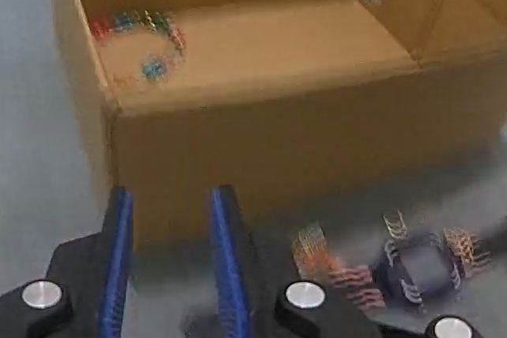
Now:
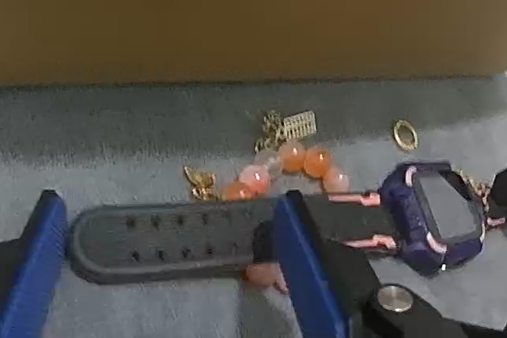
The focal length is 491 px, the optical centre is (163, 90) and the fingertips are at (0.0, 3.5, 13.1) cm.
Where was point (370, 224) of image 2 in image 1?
[364, 289]
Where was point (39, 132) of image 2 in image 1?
[159, 270]
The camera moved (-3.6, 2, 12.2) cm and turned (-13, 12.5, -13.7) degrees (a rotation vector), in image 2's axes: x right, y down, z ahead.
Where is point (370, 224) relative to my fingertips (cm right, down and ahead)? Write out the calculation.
In image 1: (364, 289)
Lens distortion: noticeable, but triangulation still works here
Corrected for the turn = (364, 289) rotated by (13, -12.5, 13.7) degrees = (206, 187)
Shift in x = 206 - 370 = -164 px
Pixels from centre = 206 - 163 = 43 px
Depth = (focal length × move right - pixels from centre × move ahead) / shift = (491 × (-3.6) - 43 × 12.2) / (-164) = (-1767.6 - 524.6) / (-164) = -2292.2 / (-164) = 14.0 cm
Right of the camera ≈ 6.5 cm
Down from the camera ≈ 4.2 cm
Offset = (right, down, depth) - fingertips = (6.5, 4.2, 14.0) - (0.0, 3.5, 13.1) = (6.5, 0.7, 0.9) cm
Would closing now pinch that exact spot? no
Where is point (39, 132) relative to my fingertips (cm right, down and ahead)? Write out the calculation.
In image 1: (159, 270)
Lens distortion: too large to triangulate
Depth by eye ≈ 12.9 cm
Right of the camera = (x - centre x) × depth / focal length = (39 - 163) × 12.9 / 491 = -3.3 cm
Down from the camera = (y - centre y) × depth / focal length = (132 - 90) × 12.9 / 491 = 1.1 cm
Offset = (right, down, depth) - fingertips = (-3.3, 1.1, 12.9) - (0.0, 3.5, 13.1) = (-3.3, -2.4, -0.2) cm
Would closing now pinch that exact spot? no
